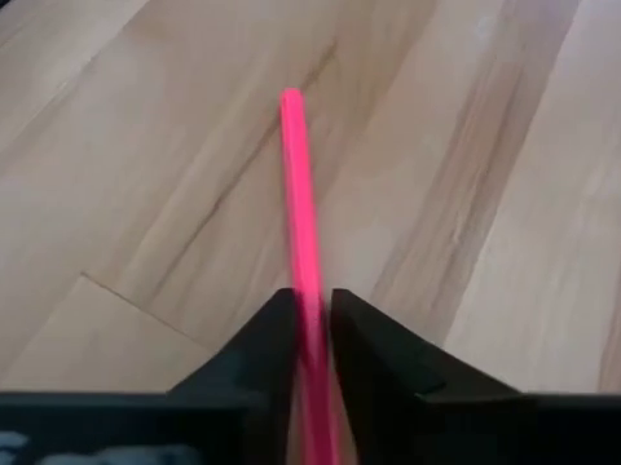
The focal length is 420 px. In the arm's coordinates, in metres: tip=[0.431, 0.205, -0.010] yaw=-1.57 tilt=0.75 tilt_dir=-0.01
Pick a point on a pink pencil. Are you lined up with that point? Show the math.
Pink pencil: at (318, 420)
Going straight down, the gripper lands at: (312, 305)
Offset right in the image ~ 0.000 m
Offset up in the image ~ -0.027 m
Image right, in the arm's axes = (cos(yaw), sin(yaw)) = (cos(-1.57), sin(-1.57)) = (0.001, -1.000)
Image up, in the arm's axes = (-sin(yaw), cos(yaw)) = (1.000, 0.001)
Move = offset right * image right + offset up * image up = 0.000 * (0.001, -1.000) + (-0.027) * (1.000, 0.001) = (-0.027, 0.000) m
Goal = tip + move = (0.431, 0.205) + (-0.027, 0.000) = (0.404, 0.205) m
Distance to move = sqrt((-0.027)**2 + 0.000**2) = 0.027 m
Lined up (within 0.02 m)? 0.027 >= 0.02, so no
